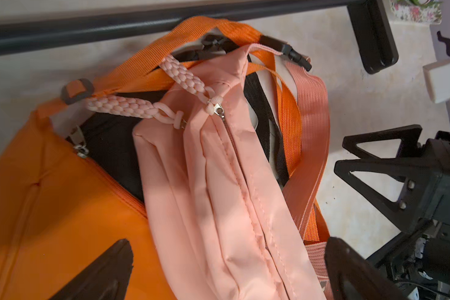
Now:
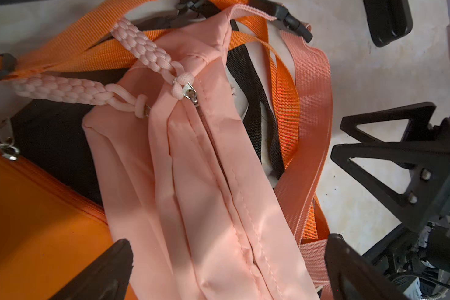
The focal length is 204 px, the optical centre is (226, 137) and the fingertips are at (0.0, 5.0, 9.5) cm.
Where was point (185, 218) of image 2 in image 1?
[214, 205]
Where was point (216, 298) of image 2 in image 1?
[237, 270]
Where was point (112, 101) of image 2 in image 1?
[157, 115]
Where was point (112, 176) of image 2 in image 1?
[154, 174]
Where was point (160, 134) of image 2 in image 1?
[196, 140]
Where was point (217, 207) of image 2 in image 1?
[237, 199]
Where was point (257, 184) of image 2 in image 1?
[269, 184]
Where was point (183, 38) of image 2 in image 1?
[211, 68]
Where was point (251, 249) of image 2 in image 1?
[264, 236]
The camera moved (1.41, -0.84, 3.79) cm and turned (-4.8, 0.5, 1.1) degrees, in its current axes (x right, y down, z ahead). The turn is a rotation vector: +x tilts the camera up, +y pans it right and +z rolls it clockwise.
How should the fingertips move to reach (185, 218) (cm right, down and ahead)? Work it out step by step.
In image 1: (214, 205)
Lens distortion: small
Without the rotation = (214, 205) rotated by (4.8, -0.5, -1.1) degrees = (214, 187)
Shift in y = 187 - 218 = -31 px
Pixels from centre = 187 - 137 = 50 px
Depth = (focal length * move down - pixels from centre * move ahead) / shift = (204 * (-0.84) - 50 * 3.79) / (-31) = (-171.36 - 189.5) / (-31) = -360.86 / (-31) = 11.6 cm
Right of the camera ≈ -2.3 cm
Down from the camera ≈ 4.3 cm
From the fingertips = (right, down, depth) - fingertips = (-2.3, 4.3, 11.6) - (0.0, 5.0, 9.5) = (-2.3, -0.7, 2.1) cm
If I closed now, would that point be between the fingertips? no
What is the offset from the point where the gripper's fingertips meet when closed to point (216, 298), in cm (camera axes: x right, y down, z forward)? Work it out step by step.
In image 1: (237, 270)
Lens distortion: small
Without the rotation = (237, 270) rotated by (4.8, -0.5, -1.1) degrees = (237, 247)
Shift in y = 247 - 298 = -51 px
Pixels from centre = 247 - 137 = 110 px
Depth = (focal length * move down - pixels from centre * move ahead) / shift = (204 * (-0.84) - 110 * 3.79) / (-51) = (-171.36 - 416.9) / (-51) = -588.26 / (-51) = 11.5 cm
Right of the camera ≈ -0.6 cm
Down from the camera ≈ 8.5 cm
From the fingertips = (right, down, depth) - fingertips = (-0.6, 8.5, 11.5) - (0.0, 5.0, 9.5) = (-0.6, 3.5, 2.0) cm
If I closed now, would that point be between the fingertips? no
